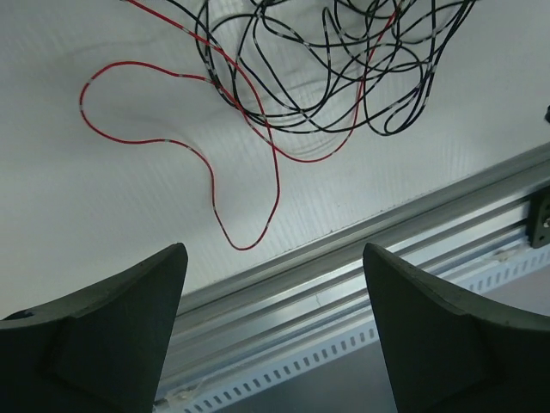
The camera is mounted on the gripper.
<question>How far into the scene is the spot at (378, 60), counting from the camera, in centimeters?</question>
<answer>20 centimeters</answer>
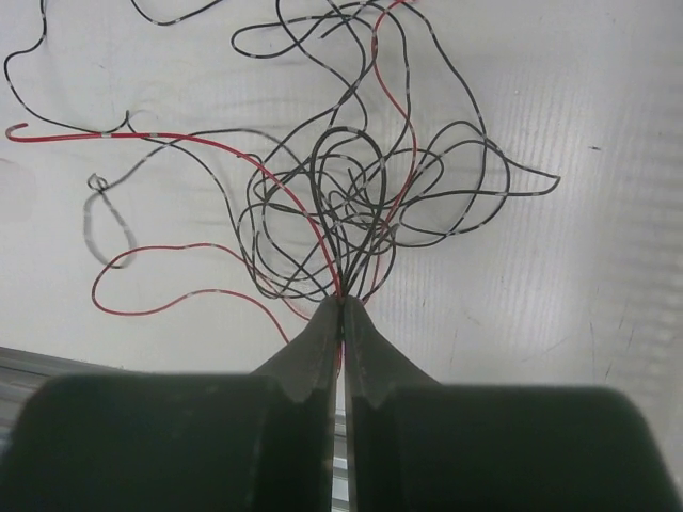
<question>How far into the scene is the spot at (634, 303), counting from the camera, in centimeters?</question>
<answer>23 centimeters</answer>
